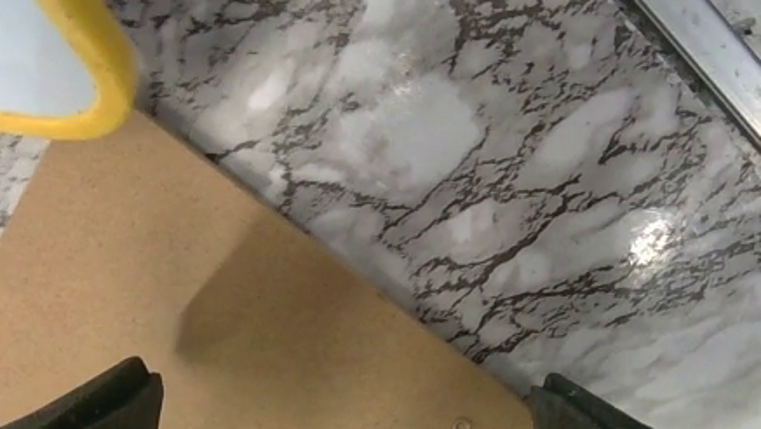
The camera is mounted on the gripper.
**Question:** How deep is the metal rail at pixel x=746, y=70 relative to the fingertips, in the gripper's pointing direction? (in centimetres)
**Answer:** 3.7 centimetres forward.

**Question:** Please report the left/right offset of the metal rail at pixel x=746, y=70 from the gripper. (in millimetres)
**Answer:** Estimate: 79 millimetres right.

